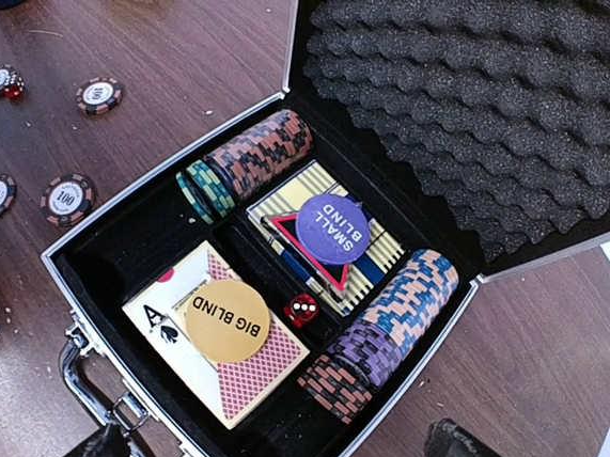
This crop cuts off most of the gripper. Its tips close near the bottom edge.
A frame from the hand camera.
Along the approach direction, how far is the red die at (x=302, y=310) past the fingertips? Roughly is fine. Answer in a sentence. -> Depth-wise, along the approach, the red die at (x=302, y=310) lies in front of the fingers by 12 cm.
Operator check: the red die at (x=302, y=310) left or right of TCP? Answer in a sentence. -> The lateral correction needed for the red die at (x=302, y=310) is to the right.
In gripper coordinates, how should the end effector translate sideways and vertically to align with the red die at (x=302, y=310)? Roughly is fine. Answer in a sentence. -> The in-plane displacement from the gripper axis to the red die at (x=302, y=310) amounts to 2 cm right and 3 cm down.
